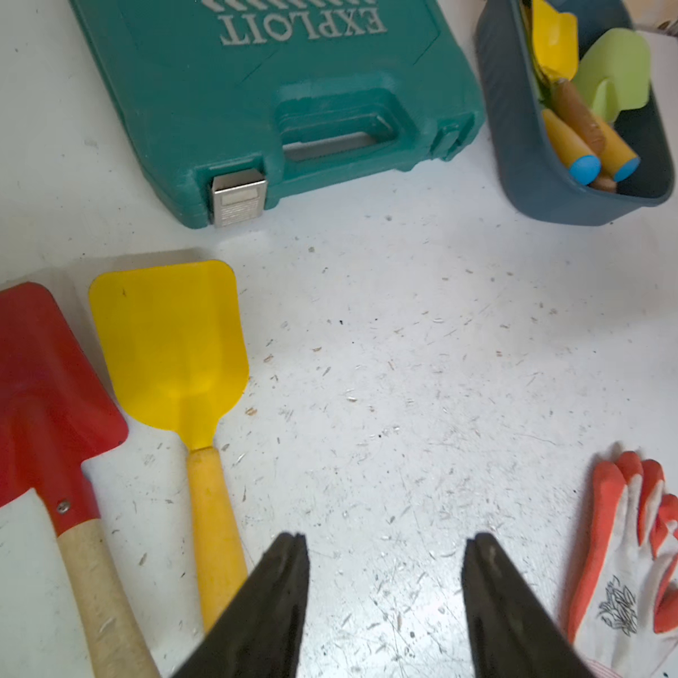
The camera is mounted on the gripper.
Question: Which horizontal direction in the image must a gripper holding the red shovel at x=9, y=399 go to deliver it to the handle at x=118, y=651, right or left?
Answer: right

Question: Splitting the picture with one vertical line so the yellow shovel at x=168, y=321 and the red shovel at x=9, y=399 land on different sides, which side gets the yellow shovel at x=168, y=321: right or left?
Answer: right

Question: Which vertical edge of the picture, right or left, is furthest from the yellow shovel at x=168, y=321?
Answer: right

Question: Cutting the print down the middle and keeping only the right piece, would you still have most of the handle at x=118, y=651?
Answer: no

